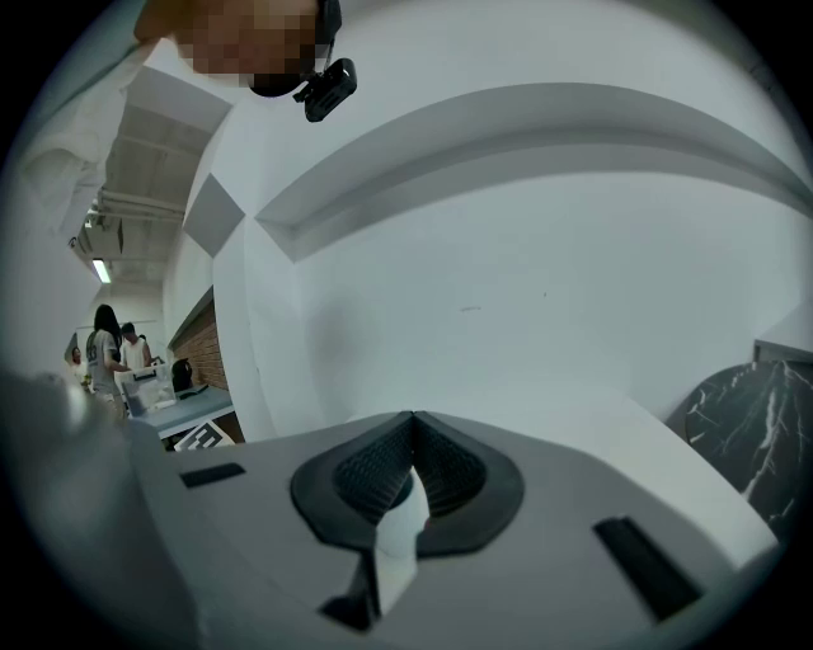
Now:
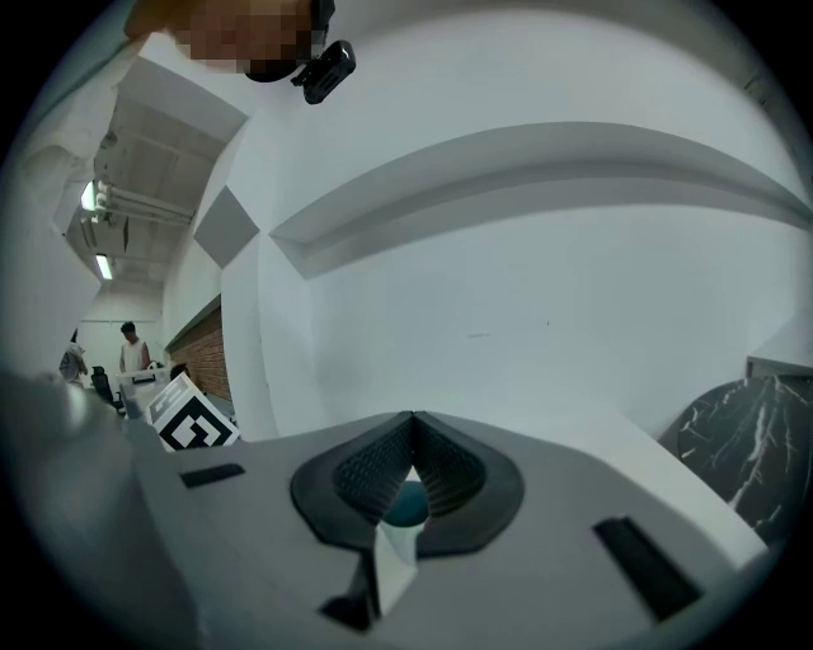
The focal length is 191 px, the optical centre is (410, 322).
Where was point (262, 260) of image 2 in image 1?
[249, 245]
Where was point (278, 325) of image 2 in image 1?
[268, 310]
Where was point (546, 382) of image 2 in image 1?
[550, 359]
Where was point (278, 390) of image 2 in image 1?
[271, 376]
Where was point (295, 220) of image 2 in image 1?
[280, 201]
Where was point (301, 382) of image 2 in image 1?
[295, 368]
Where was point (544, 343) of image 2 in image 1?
[546, 316]
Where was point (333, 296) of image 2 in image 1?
[323, 277]
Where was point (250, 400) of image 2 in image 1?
[246, 389]
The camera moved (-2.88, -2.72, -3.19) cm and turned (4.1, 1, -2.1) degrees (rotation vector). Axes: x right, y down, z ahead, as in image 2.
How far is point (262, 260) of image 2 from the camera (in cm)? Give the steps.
In image 1: (249, 245)
Lens distortion: too large to triangulate
Estimated depth ≈ 52.6 cm
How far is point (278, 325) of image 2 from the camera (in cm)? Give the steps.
In image 1: (268, 310)
Lens distortion: too large to triangulate
Estimated depth ≈ 56.3 cm
